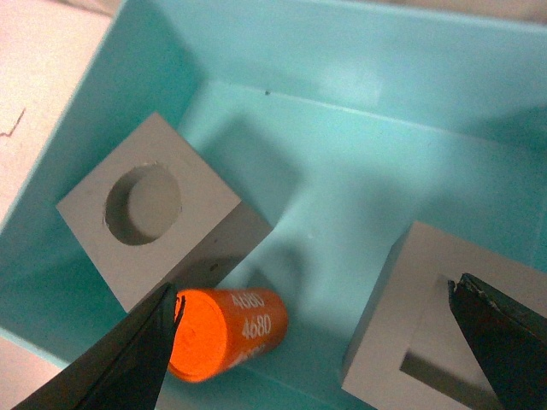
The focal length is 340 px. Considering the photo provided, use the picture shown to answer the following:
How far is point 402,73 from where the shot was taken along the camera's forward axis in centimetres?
22.5

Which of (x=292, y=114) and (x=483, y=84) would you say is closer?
(x=483, y=84)

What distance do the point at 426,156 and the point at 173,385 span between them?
234 mm

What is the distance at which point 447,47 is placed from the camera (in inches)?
7.61

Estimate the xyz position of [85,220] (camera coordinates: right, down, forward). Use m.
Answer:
(-0.116, 0.007, 0.208)

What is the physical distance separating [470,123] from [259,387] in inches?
9.28

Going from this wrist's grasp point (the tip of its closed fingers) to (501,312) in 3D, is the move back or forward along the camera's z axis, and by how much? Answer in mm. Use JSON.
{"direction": "back", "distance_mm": 20}

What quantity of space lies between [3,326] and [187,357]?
0.341 feet

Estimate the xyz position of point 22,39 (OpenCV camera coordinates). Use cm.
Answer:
(-29.3, -19.7, 39.3)

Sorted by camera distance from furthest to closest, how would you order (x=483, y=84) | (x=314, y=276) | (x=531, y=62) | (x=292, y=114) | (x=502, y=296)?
(x=292, y=114), (x=314, y=276), (x=483, y=84), (x=531, y=62), (x=502, y=296)

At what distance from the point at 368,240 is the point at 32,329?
218 millimetres

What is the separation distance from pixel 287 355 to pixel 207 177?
13.8cm

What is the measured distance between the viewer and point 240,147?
11.66 inches

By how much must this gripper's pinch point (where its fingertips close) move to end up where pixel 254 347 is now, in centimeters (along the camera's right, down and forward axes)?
(-1.9, 5.5, 9.0)

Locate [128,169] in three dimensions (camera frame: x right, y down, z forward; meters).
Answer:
(-0.091, -0.025, 0.213)

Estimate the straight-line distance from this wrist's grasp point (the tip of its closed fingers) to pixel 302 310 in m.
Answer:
0.15

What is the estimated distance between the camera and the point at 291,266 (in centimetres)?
25.7

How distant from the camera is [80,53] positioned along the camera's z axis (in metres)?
0.37

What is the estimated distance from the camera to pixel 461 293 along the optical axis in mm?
98

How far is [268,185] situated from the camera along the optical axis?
11.04 inches

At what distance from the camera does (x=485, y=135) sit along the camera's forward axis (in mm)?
251

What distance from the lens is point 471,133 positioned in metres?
0.26

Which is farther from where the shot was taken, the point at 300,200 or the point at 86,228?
the point at 300,200

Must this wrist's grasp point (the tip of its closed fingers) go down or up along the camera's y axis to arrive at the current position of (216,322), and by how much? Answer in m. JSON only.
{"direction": "down", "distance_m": 0.032}

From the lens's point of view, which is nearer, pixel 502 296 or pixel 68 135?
pixel 502 296

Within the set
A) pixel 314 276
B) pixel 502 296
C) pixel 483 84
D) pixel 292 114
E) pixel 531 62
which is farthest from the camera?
pixel 292 114

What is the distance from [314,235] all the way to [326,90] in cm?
11.7
